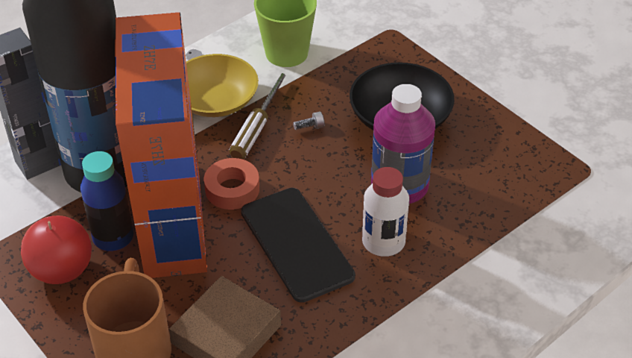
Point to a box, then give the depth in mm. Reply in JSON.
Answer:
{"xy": [225, 323], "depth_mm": 1037}

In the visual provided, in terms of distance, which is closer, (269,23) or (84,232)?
(84,232)

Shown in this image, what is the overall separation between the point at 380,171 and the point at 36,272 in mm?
359

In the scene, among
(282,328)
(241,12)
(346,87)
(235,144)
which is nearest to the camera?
(282,328)

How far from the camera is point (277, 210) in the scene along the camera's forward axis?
116.2 centimetres

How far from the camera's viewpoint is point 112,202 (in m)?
1.085

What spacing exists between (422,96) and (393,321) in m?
0.329

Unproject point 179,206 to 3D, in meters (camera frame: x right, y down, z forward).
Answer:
(-0.131, 0.026, 1.036)

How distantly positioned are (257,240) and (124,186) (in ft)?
0.500

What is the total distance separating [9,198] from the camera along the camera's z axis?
1189mm

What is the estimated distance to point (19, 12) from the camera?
293.6 cm

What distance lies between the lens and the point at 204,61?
1312mm

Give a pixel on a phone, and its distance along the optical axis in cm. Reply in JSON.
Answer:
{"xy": [297, 245], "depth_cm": 112.8}

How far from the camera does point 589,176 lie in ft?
3.970

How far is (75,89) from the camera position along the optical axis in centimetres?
107.7

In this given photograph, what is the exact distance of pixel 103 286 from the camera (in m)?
1.013

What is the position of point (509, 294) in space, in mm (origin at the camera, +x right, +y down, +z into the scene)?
(197, 118, 1095)

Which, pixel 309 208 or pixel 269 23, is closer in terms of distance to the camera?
pixel 309 208

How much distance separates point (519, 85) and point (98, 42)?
1.754ft
